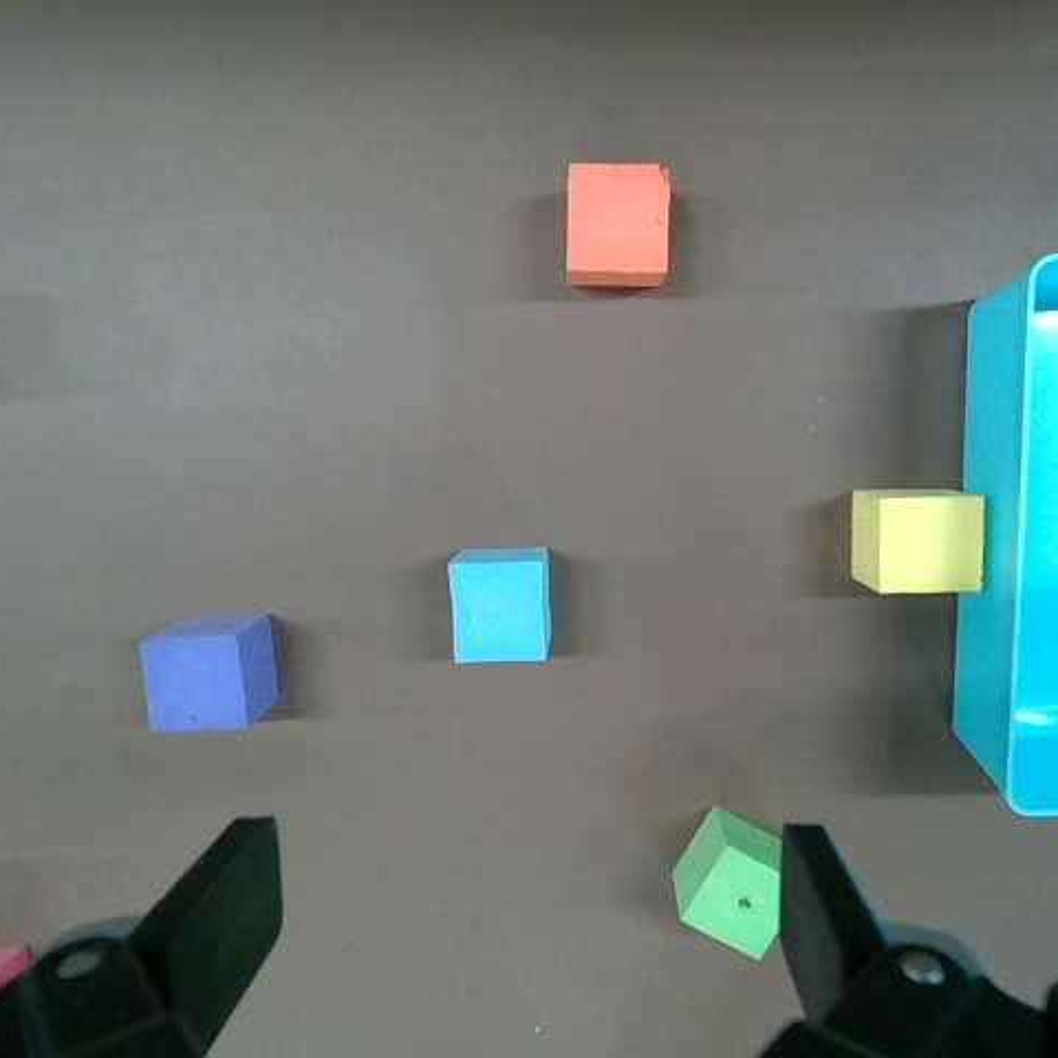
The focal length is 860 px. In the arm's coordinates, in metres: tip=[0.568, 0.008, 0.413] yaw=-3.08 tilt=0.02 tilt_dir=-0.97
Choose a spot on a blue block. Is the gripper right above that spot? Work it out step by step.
Blue block: at (497, 583)
Spot straight below the gripper: (579, 559)
Error right in the picture: about -0.049 m
Error up in the picture: about -0.006 m
Picture right, in the arm's axes = (cos(yaw), sin(yaw)) = (cos(-3.08), sin(-3.08)) = (-0.998, -0.062)
Picture up, in the arm's axes = (-sin(yaw), cos(yaw)) = (0.062, -0.998)
Move = error right * picture right + error up * picture up = -0.049 * (-0.998, -0.062) + (-0.006) * (0.062, -0.998) = (0.049, 0.009) m
Goal = tip + move = (0.568, 0.008) + (0.049, 0.009) = (0.617, 0.017) m
Distance to move = sqrt(0.049^2 + 0.009^2) = 0.050 m
Lined up (within 0.02 m)? 0.050 >= 0.02, so no
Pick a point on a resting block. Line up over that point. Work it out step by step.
Resting block: at (208, 666)
Spot straight below the gripper: (579, 559)
Error right in the picture: about -0.232 m
Error up in the picture: about -0.057 m
Picture right, in the arm's axes = (cos(yaw), sin(yaw)) = (cos(-3.08), sin(-3.08)) = (-0.998, -0.062)
Picture up, in the arm's axes = (-sin(yaw), cos(yaw)) = (0.062, -0.998)
Move = error right * picture right + error up * picture up = -0.232 * (-0.998, -0.062) + (-0.057) * (0.062, -0.998) = (0.228, 0.071) m
Goal = tip + move = (0.568, 0.008) + (0.228, 0.071) = (0.796, 0.079) m
Distance to move = sqrt(0.228^2 + 0.071^2) = 0.239 m
Lined up to begin with (within 0.02 m)? 0.239 >= 0.02, so no
